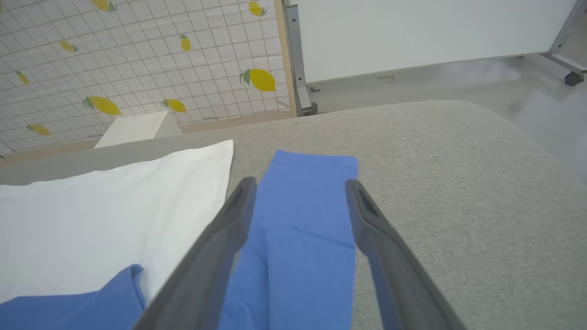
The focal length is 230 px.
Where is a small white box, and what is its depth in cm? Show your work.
Pixel: (137, 129)
Endpoints: (104, 133), (175, 121)
Apparent size = √((175 − 104)² + (133 − 121)²) = 72 px
True size ≈ 24.6 cm
Distance = focal length × true size / apparent size = 230 × 24.6 / 72 = 78.6 cm
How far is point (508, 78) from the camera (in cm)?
99.1
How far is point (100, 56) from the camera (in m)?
0.683
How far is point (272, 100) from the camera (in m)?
0.840
